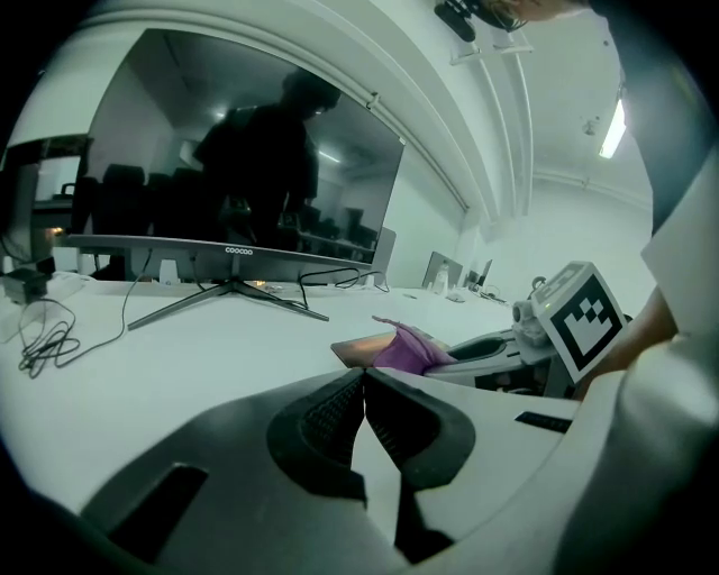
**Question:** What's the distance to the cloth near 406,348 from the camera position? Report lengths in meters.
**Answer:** 0.186 m, roughly.

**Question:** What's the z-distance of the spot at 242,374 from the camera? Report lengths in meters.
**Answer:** Roughly 0.150 m.

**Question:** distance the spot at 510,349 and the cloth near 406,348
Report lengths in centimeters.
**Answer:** Estimated: 10.9 cm.

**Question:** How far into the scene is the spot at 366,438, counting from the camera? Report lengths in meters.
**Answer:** It's roughly 0.126 m from the lens.

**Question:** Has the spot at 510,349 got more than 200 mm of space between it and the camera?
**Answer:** no

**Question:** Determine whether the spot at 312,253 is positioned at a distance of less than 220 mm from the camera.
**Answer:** no

